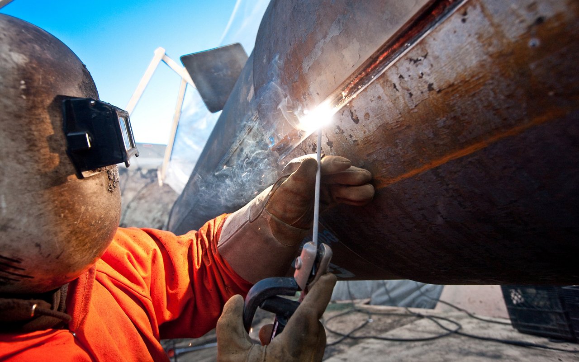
Question: Please identify which of the spot at 439,179 and the leather work glove at 287,215 is nearest the camera.
(A) the spot at 439,179
(B) the leather work glove at 287,215
Answer: (A)

Question: the spot at 502,38 or the glove cuff at 258,240 nearer to camera
(A) the spot at 502,38
(B) the glove cuff at 258,240
Answer: (A)

Question: Is the spot at 483,26 nearer the camera than the spot at 334,86, or is it the reverse?
(A) the spot at 483,26
(B) the spot at 334,86
Answer: (A)

